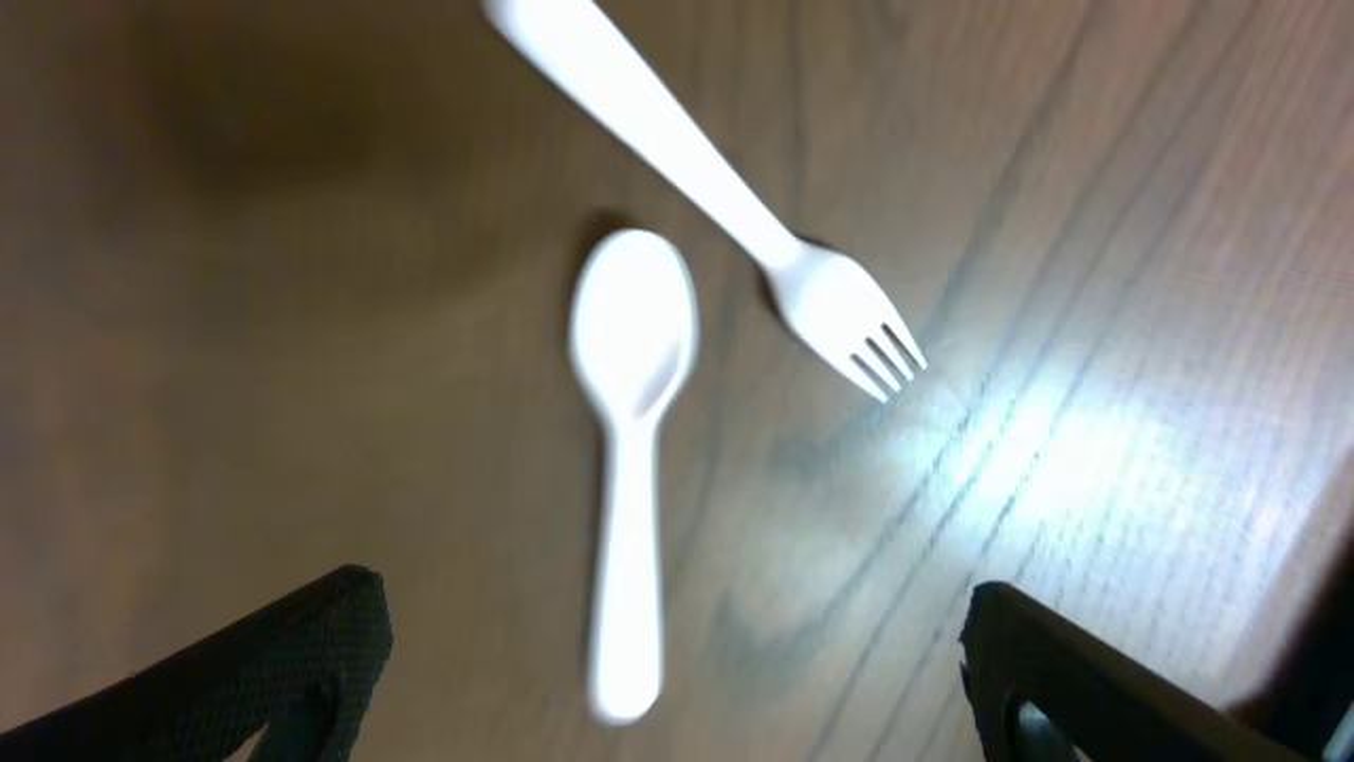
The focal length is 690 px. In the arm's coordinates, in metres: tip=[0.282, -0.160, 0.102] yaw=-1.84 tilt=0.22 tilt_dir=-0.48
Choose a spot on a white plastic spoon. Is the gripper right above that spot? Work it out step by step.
White plastic spoon: pixel (631, 331)
Spot straight below the gripper: (655, 420)
Error right in the image ≈ -0.006 m
Error up in the image ≈ 0.026 m
Image right, in the arm's axes = (cos(yaw), sin(yaw)) = (cos(-1.84), sin(-1.84)) = (-0.266, -0.964)
Image up, in the arm's axes = (-sin(yaw), cos(yaw)) = (0.964, -0.266)
Move = error right × image right + error up × image up = -0.006 × (-0.266, -0.964) + 0.026 × (0.964, -0.266) = (0.027, -0.001) m
Goal = tip + move = (0.282, -0.160) + (0.027, -0.001) = (0.309, -0.161) m
Length of the move = √(0.027² + (-0.001)²) = 0.027 m
Lined up (within 0.02 m)? 0.027 ≥ 0.02, so no
